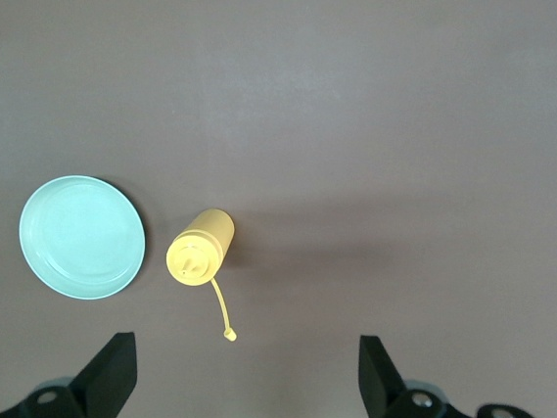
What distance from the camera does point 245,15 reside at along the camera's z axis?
0.537m

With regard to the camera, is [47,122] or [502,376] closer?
[47,122]

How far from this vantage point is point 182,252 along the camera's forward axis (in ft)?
1.412

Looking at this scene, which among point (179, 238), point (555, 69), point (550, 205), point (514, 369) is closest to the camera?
point (179, 238)

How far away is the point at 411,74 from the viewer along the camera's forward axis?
0.547 m

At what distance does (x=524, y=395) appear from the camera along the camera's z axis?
642mm

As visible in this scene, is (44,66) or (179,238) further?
(44,66)

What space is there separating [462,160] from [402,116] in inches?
4.47

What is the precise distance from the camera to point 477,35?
53.4 cm

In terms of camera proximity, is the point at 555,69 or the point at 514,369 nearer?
the point at 555,69

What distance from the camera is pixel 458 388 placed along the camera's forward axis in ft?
2.108

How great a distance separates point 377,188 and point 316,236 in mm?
119

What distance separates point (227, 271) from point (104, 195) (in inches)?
8.94

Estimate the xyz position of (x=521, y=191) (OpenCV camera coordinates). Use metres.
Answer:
(0.371, -0.027, 0.575)

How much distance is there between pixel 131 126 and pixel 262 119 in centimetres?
20.1

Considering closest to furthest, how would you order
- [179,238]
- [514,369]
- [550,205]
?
1. [179,238]
2. [550,205]
3. [514,369]

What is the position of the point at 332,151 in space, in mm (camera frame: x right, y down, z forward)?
(81, -87, 571)

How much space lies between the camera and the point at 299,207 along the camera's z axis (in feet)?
1.932

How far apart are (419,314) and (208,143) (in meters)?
0.434

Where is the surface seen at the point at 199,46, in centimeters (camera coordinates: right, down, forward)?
(-11.6, -23.7, 54.7)

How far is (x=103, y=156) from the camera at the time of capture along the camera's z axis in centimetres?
58.3

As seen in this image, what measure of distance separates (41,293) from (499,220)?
2.468 feet

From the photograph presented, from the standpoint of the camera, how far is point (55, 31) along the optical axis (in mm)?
549
